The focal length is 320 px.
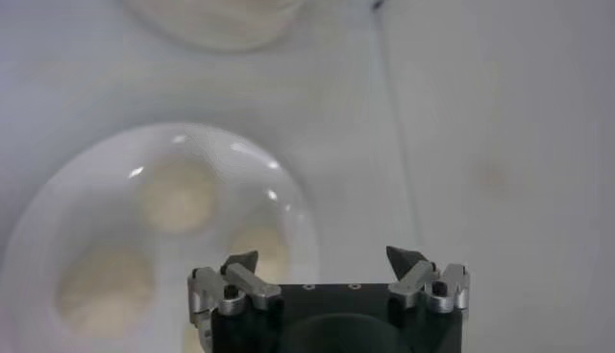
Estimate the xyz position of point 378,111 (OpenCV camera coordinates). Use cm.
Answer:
(12.3, -12.8, 57.2)

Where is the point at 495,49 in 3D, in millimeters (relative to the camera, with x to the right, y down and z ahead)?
(251, -180, 424)

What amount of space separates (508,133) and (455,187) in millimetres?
109

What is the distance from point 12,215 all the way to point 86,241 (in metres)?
0.065

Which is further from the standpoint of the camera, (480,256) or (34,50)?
(480,256)

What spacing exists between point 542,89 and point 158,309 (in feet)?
1.686

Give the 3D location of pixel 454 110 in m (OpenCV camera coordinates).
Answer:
(0.220, -0.109, 0.481)

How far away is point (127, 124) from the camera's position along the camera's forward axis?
14.22 inches

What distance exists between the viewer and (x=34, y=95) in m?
0.322

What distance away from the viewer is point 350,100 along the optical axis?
0.544 m

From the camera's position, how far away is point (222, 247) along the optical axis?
1.251ft

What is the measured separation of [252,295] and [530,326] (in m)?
0.437

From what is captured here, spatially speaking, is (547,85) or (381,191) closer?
(547,85)

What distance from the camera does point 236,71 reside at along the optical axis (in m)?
0.447

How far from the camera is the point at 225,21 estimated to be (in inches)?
17.53

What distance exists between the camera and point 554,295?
38.9cm

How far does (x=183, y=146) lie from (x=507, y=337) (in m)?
0.505

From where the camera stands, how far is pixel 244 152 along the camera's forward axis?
0.402 metres

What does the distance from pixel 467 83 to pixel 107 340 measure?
0.545m

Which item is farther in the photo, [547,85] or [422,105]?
[422,105]

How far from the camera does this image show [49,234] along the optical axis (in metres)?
0.292

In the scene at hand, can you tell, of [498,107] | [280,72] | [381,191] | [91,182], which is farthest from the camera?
[381,191]

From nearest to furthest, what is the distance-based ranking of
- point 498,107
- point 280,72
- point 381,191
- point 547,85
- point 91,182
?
point 91,182
point 547,85
point 498,107
point 280,72
point 381,191
